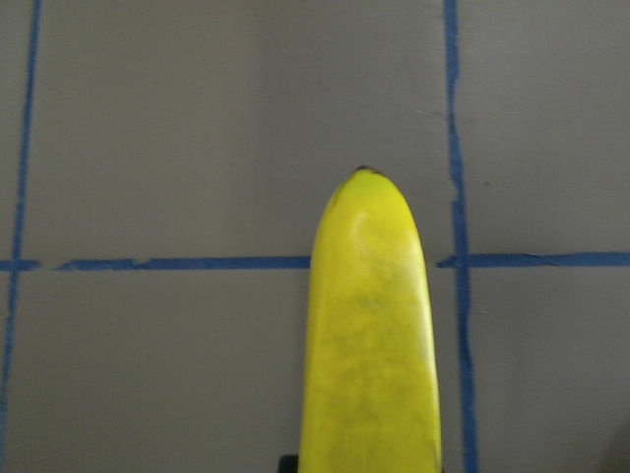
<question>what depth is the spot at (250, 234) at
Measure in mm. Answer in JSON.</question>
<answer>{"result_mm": 378}</answer>
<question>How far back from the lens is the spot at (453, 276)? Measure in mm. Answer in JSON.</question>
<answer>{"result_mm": 338}</answer>
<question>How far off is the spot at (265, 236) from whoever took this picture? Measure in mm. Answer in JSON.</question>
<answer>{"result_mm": 375}</answer>
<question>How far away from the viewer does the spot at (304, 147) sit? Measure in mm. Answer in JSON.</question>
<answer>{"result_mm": 378}</answer>
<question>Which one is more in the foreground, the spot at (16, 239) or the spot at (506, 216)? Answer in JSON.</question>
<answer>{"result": "spot at (506, 216)"}</answer>
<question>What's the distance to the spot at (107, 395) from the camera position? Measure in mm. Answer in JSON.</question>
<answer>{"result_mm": 385}</answer>
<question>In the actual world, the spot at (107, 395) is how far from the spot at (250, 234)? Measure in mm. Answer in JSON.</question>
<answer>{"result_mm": 183}</answer>
